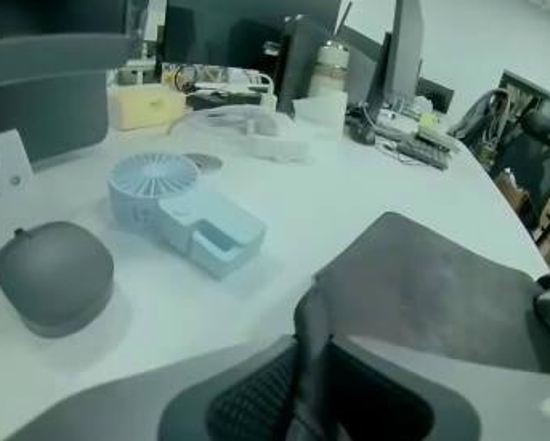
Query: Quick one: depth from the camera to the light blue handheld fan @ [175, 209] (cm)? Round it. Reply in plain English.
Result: Seen from the camera, the light blue handheld fan @ [175, 209] lies at a depth of 15 cm.
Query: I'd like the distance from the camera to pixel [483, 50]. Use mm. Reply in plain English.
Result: The camera is separated from pixel [483, 50] by 2080 mm.
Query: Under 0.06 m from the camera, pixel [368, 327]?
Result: No.
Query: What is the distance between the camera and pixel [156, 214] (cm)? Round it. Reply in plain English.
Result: In camera coordinates, pixel [156, 214] has a depth of 16 cm.
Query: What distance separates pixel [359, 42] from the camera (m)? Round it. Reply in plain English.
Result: Seen from the camera, pixel [359, 42] lies at a depth of 1.24 m.
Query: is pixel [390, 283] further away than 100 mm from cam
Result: Yes.
